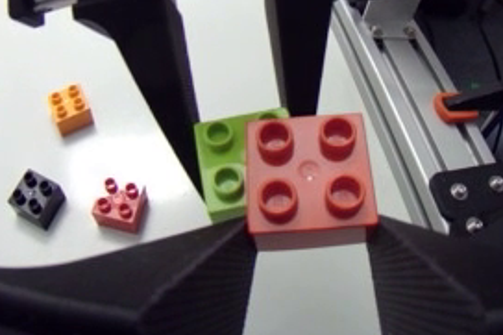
object width the red square duplo brick seen at 311,187	3.2 cm
the red square duplo brick seen at 311,187 or the lime-green square brick seen at 220,134 in front	the red square duplo brick
real distance the lime-green square brick seen at 220,134 to the red square duplo brick seen at 311,187	4.1 cm
